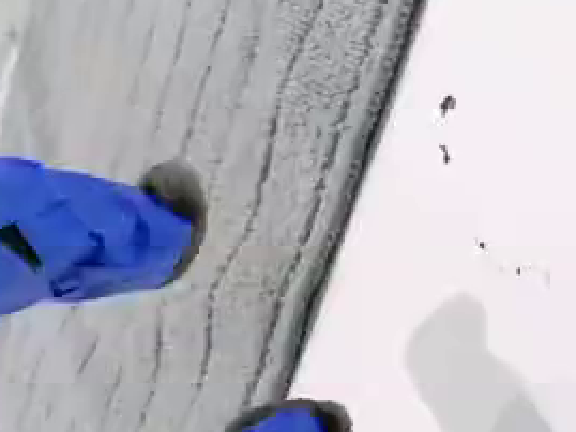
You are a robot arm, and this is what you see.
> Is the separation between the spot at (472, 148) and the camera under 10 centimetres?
No.
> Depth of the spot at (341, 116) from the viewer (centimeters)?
18.1
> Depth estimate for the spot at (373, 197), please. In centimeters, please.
17.1
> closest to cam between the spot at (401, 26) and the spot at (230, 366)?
spot at (401, 26)
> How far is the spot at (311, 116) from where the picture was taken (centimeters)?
18.9
